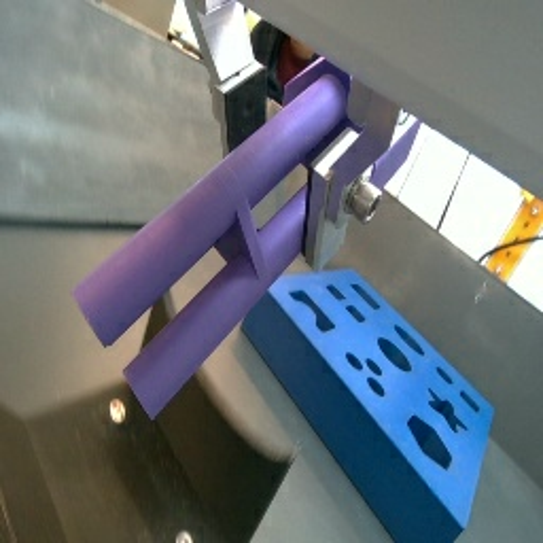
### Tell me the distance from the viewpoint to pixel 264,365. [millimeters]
From the lens, pixel 264,365 is about 337 mm away.

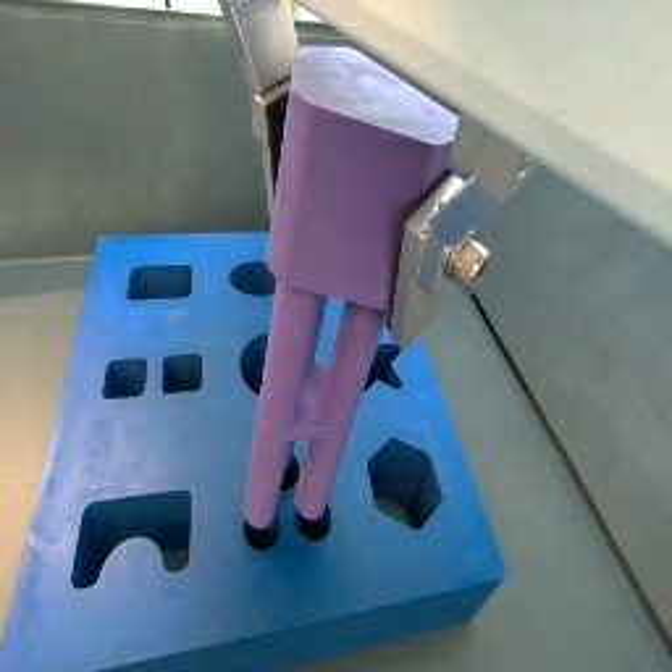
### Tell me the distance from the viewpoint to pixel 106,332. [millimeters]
From the lens, pixel 106,332 is about 261 mm away.

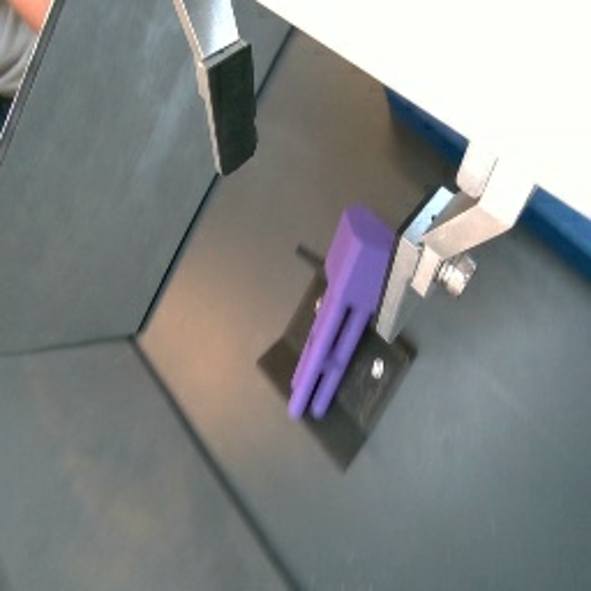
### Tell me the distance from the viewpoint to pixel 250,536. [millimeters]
From the lens, pixel 250,536 is about 390 mm away.

